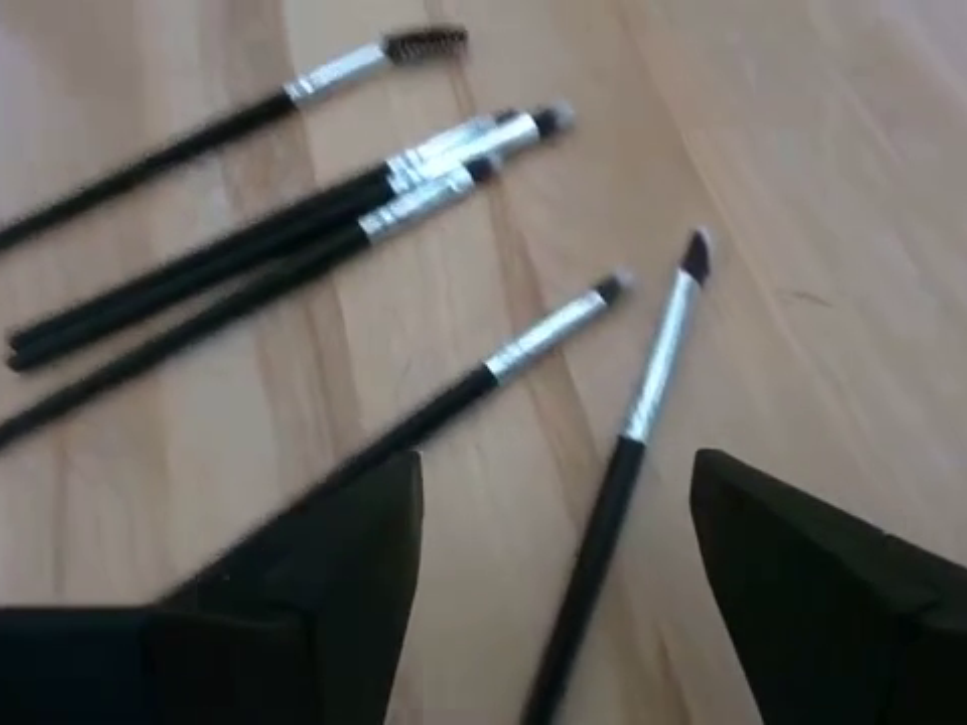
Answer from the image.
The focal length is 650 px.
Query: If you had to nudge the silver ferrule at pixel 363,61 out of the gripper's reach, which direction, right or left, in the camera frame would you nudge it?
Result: left
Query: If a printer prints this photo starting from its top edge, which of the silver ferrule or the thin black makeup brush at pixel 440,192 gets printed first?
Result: the silver ferrule
